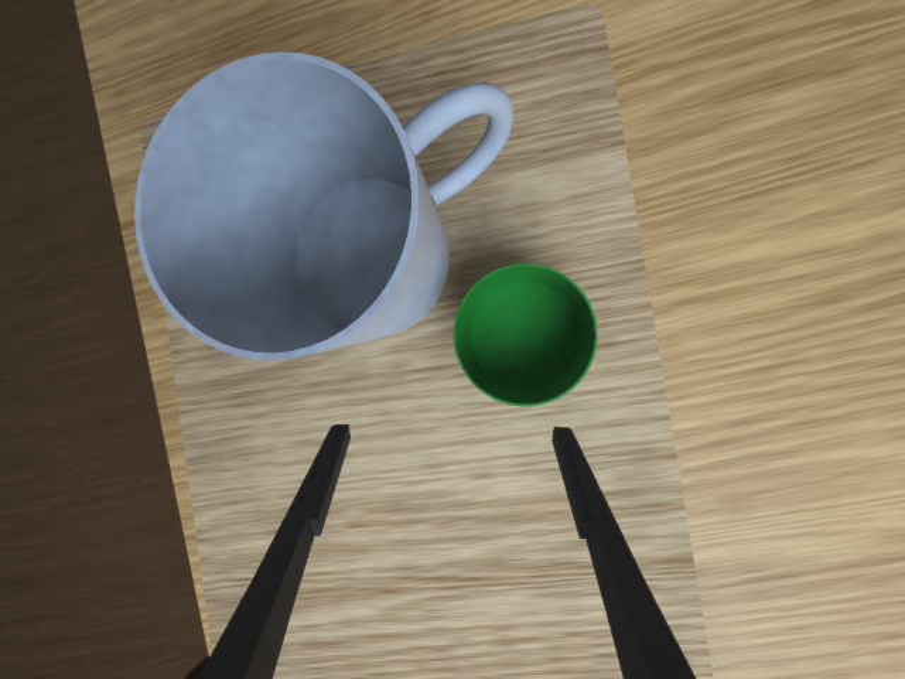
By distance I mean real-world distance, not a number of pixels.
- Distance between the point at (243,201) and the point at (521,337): 0.14 metres
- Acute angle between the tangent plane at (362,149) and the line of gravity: 4 degrees
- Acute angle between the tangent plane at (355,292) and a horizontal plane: 0 degrees
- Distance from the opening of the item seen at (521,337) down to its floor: 0.04 metres
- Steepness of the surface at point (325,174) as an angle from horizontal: 86 degrees
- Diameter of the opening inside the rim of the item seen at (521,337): 0.06 metres
